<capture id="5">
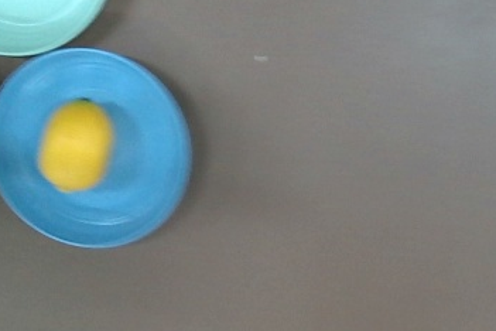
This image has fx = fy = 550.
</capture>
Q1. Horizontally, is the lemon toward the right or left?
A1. left

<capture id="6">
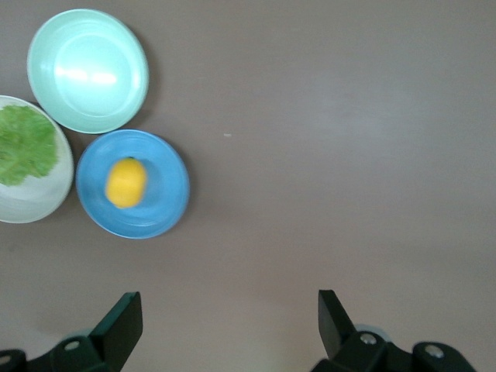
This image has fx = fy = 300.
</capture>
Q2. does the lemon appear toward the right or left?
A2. left

